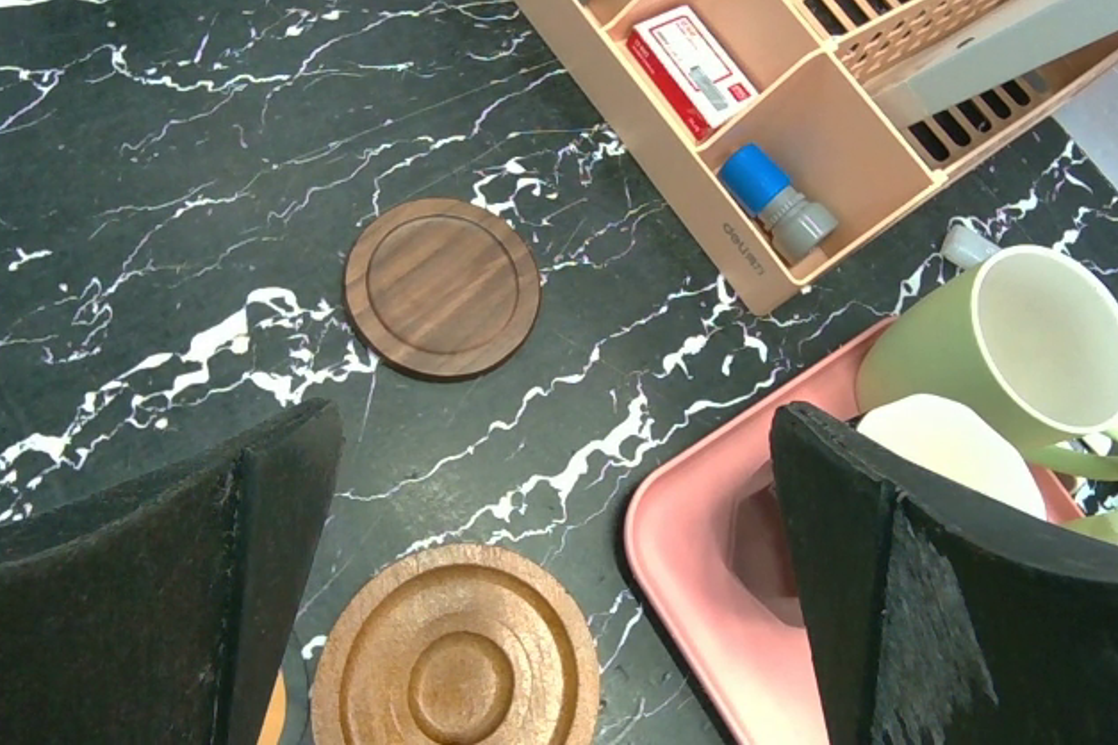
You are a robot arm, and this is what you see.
Input: If this photo were placed immediately to the left of another photo, would the olive green cup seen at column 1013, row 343 be closer to the join than to this photo's outer edge?
A. no
B. yes
Output: B
Input: Moving the olive green cup away from the photo's centre by pulling: which side is the puller on, right or left?
A. right
B. left
Output: A
